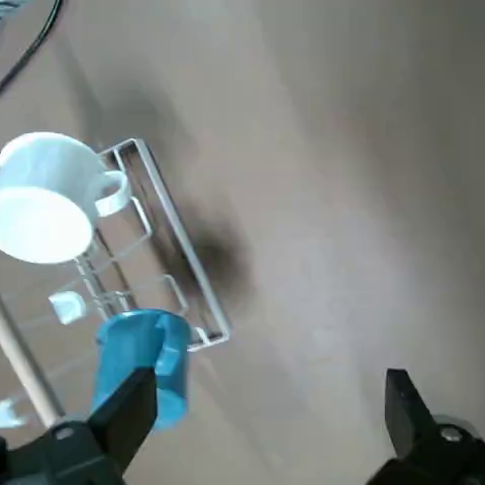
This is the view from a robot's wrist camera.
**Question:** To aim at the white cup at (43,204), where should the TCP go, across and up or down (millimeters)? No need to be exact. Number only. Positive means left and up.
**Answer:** [158, 66]

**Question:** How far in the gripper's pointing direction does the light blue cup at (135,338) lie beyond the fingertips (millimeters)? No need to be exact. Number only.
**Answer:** 127

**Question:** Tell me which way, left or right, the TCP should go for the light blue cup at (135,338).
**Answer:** left

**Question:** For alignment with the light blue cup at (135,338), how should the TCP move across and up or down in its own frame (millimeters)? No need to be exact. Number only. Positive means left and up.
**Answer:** [111, -33]

